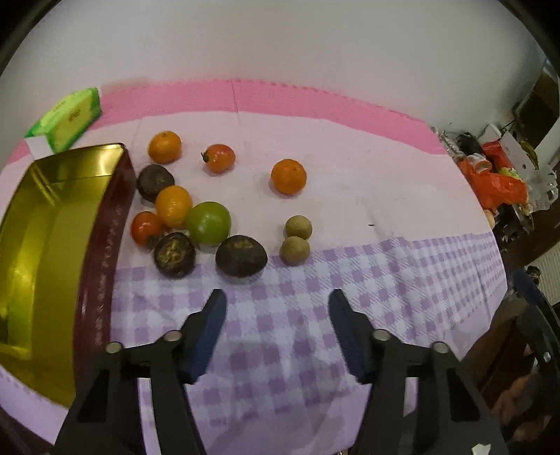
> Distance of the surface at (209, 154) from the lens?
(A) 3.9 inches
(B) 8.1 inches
(B) 8.1 inches
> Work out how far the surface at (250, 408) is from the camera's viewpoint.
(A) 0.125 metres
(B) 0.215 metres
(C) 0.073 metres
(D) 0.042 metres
(A) 0.125 metres
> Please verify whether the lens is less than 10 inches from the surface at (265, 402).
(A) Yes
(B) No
(A) Yes
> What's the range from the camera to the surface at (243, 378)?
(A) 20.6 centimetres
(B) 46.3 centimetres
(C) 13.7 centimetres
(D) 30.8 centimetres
(C) 13.7 centimetres
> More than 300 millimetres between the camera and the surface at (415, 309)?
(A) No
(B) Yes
(A) No
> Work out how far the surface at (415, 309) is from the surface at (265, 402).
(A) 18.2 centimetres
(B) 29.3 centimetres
(A) 18.2 centimetres
